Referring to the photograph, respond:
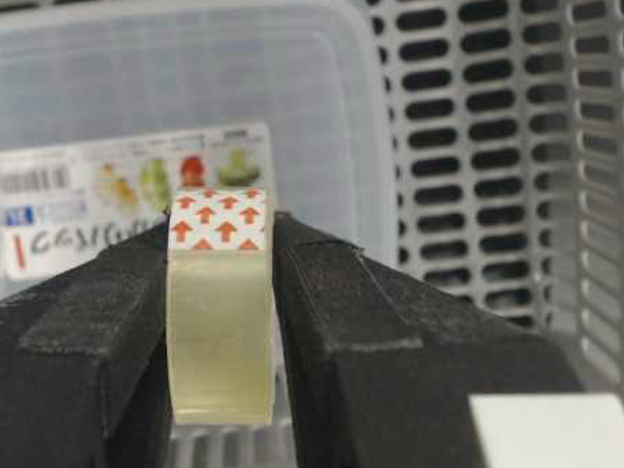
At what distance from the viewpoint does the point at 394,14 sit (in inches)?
16.69

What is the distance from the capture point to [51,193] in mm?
350

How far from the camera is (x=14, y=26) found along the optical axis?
336 mm

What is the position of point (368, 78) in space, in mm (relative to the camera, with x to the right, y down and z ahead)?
(23, -62, 349)

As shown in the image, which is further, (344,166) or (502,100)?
(502,100)

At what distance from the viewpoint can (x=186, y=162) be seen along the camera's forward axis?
0.35 meters

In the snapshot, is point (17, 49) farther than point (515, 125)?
No

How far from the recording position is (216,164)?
35.2 centimetres

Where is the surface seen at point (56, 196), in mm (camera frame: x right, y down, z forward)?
(-104, -15, 350)

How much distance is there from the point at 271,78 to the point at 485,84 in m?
0.13

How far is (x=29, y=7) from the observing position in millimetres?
406

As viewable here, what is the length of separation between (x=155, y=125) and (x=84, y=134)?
29 mm

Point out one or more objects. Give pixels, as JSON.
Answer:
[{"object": "large clear lidded container", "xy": [126, 108]}, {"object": "cellophane tape", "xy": [221, 327]}]

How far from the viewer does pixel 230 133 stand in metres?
0.35

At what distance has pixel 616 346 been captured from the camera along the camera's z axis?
0.42 meters

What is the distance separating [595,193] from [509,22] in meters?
0.09

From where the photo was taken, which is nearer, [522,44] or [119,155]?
[119,155]

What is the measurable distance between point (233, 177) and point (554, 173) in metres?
0.18
